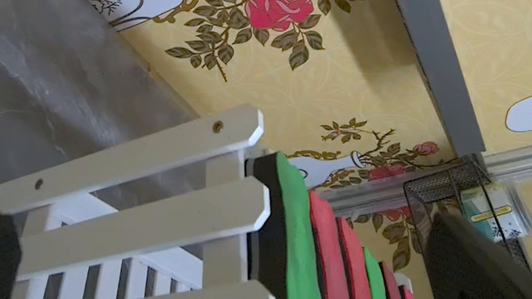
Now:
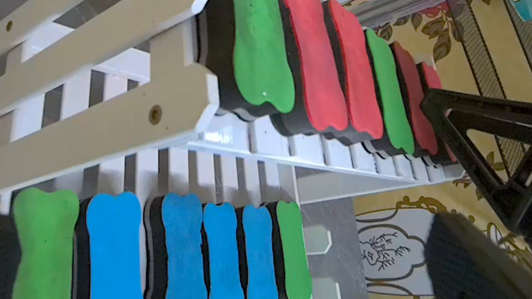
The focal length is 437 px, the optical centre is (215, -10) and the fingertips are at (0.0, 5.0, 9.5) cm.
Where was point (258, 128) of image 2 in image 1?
out of view
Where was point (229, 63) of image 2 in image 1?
[283, 285]
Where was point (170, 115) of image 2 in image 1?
out of view
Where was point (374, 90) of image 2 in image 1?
out of view
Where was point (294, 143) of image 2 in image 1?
out of view
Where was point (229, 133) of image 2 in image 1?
out of view
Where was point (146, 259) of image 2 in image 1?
out of view
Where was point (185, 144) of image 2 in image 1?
out of view
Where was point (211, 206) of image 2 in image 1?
out of view
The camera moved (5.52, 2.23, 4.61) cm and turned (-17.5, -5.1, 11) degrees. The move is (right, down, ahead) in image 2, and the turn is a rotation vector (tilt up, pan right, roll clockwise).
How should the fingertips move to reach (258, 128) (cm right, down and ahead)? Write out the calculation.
Same point in image 1: out of view, so can't triangulate
Depth ~ 18.3 cm
Right of the camera ~ 1.8 cm
Down from the camera ~ 5.4 cm
From the fingertips = (right, down, depth) - fingertips = (1.8, 5.4, 18.3) - (0.0, 5.0, 9.5) = (1.8, 0.4, 8.8) cm
Between the fingers? no
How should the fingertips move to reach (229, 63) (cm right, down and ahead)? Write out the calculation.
Same point in image 1: (283, 285)
Lens distortion: small
With the camera's turn undone = (283, 285) rotated by (17.5, 5.1, -11) degrees = (349, 105)
Shift in x = 349 - 229 = 120 px
Pixels from centre = 349 - 215 = 134 px
Depth = (focal length * move right - pixels from centre * move ahead) / shift = (437 * 5.52 - 134 * 4.61) / 120 = (2412.24 - 617.74) / 120 = 1794.5 / 120 = 15.0 cm
Right of the camera ~ 0.5 cm
Down from the camera ~ 2.3 cm
From the fingertips = (right, down, depth) - fingertips = (0.5, 2.3, 15.0) - (0.0, 5.0, 9.5) = (0.5, -2.7, 5.5) cm
Between the fingers? no
